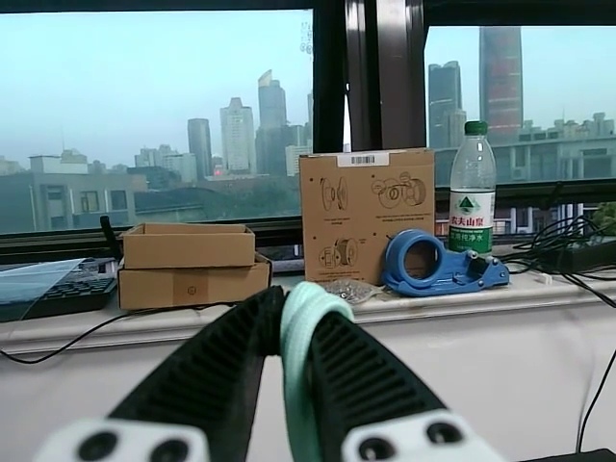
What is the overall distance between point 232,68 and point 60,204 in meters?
0.33

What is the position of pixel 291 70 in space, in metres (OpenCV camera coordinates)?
(-0.020, -0.225, 0.638)

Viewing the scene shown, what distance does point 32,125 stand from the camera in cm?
63.2

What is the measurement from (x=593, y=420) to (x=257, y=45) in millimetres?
603

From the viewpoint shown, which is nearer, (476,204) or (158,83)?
(476,204)

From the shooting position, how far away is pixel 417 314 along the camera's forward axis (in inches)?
15.63

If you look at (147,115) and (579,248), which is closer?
(579,248)

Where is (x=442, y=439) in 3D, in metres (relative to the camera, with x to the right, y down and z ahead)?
(0.024, 0.038, 0.077)

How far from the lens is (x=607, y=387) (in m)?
0.42

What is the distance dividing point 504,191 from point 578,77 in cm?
21.8

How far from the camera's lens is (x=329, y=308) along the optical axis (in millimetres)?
120

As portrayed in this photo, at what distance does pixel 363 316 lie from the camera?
397 mm

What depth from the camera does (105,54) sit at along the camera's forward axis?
622 mm

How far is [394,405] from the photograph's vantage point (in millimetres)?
86

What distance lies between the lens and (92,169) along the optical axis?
648 millimetres

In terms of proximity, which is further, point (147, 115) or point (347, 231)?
point (147, 115)

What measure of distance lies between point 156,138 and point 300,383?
604 mm

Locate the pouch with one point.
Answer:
[296,405]
